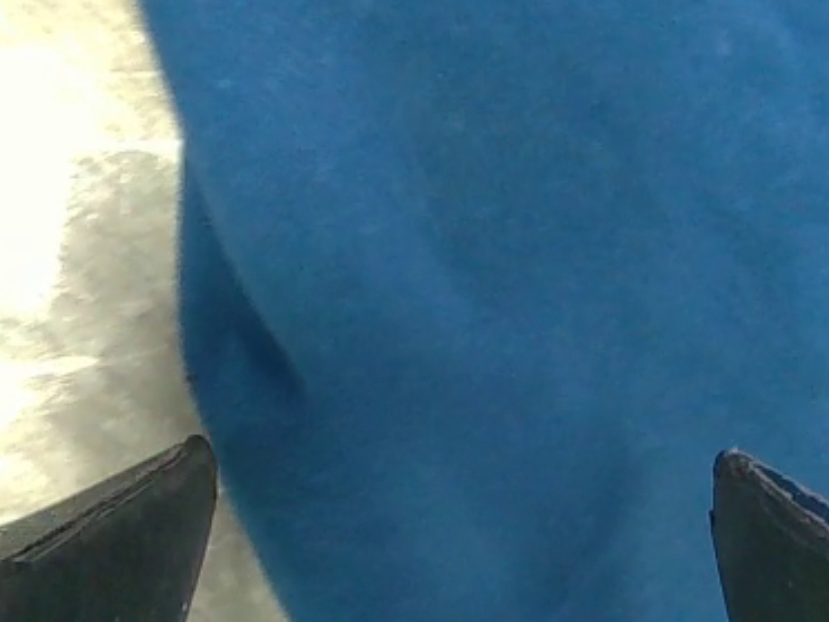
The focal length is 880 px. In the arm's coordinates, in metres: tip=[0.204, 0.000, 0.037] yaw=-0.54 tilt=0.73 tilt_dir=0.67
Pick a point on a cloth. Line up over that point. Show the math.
Cloth: at (622, 152)
Going straight down, the gripper lands at: (425, 426)
Offset right in the image ~ 0.039 m
Offset up in the image ~ 0.054 m
Image right, in the arm's axes = (cos(yaw), sin(yaw)) = (cos(-0.54), sin(-0.54)) = (0.858, -0.514)
Image up, in the arm's axes = (-sin(yaw), cos(yaw)) = (0.514, 0.858)
Move = offset right * image right + offset up * image up = 0.039 * (0.858, -0.514) + 0.054 * (0.514, 0.858) = (0.061, 0.026) m
New position = tip + move = (0.204, 0.000) + (0.061, 0.026) = (0.265, 0.026) m
Length of the move = sqrt(0.061**2 + 0.026**2) = 0.066 m
Lined up before moving (within 0.02 m)? 0.066 >= 0.02, so no
